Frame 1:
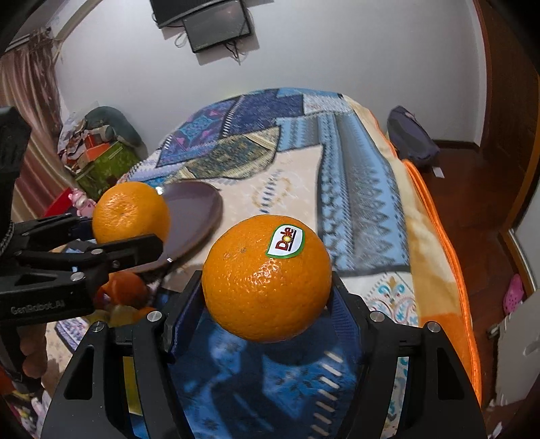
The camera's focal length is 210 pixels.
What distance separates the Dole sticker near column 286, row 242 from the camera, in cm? 9
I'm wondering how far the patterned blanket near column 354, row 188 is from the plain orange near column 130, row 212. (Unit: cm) 20
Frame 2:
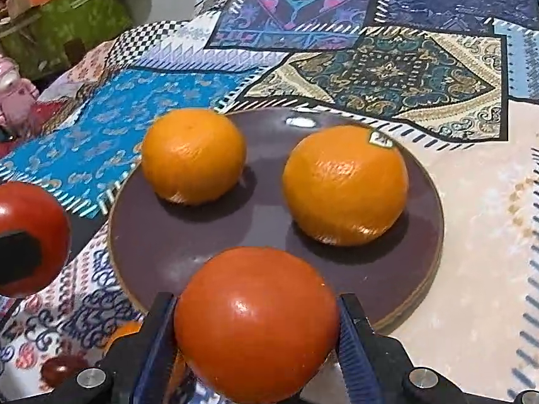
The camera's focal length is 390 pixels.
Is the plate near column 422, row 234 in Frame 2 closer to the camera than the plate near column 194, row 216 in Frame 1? yes
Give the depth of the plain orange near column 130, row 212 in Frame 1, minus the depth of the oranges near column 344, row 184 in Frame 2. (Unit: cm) -6
